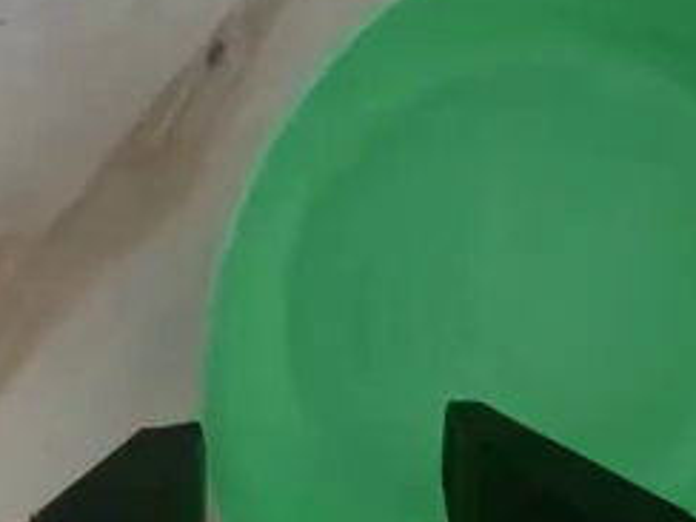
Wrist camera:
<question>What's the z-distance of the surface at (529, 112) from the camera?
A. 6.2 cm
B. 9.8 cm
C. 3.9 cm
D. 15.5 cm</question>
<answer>D</answer>
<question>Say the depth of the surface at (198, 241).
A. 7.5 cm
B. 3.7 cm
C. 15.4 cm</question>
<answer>C</answer>
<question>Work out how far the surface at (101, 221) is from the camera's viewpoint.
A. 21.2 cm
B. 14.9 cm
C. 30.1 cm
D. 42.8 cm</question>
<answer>B</answer>
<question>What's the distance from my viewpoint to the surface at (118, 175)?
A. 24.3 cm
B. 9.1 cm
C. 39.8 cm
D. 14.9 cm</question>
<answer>D</answer>
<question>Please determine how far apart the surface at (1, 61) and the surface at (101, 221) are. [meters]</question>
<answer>0.030 m</answer>
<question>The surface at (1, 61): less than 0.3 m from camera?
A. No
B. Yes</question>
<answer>B</answer>
